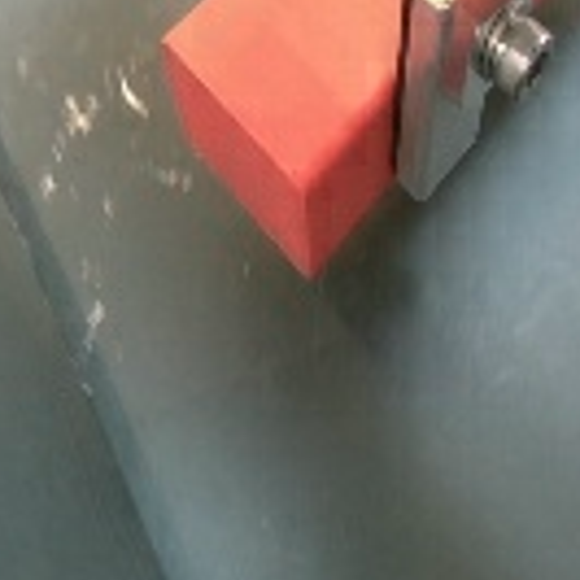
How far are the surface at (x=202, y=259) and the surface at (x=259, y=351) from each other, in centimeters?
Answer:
2.4 cm.
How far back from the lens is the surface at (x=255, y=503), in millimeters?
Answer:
153 mm.
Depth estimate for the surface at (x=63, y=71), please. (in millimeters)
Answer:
197 mm.
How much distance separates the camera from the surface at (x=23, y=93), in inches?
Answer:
7.7 in.
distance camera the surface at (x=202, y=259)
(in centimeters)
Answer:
17.4 cm.
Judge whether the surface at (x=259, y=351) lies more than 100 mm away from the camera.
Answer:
Yes.
